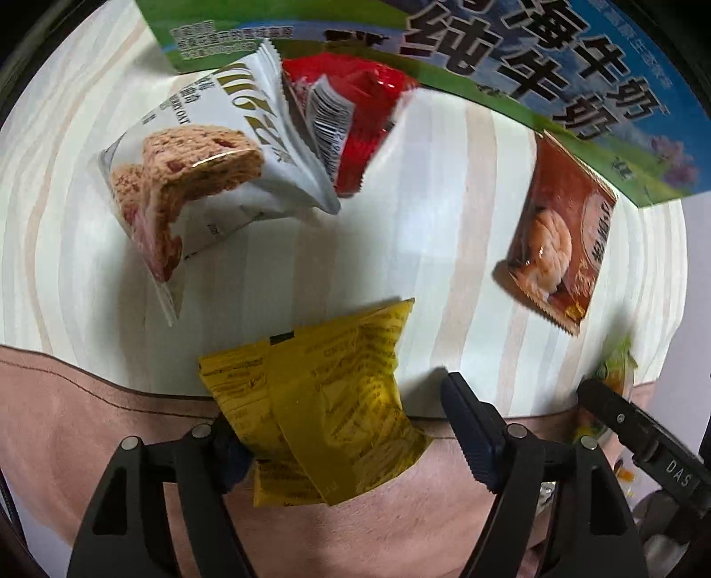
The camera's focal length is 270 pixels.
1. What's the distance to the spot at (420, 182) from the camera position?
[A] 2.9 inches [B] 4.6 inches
A
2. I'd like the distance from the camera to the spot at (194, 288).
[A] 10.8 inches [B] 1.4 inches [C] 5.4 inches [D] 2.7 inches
D
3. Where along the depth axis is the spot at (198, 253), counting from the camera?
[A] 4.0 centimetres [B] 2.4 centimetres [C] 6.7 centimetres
C
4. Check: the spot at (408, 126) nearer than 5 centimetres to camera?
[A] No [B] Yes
A
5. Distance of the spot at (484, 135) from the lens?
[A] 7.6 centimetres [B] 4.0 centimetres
A
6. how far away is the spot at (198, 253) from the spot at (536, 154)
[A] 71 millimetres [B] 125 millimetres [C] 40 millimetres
B
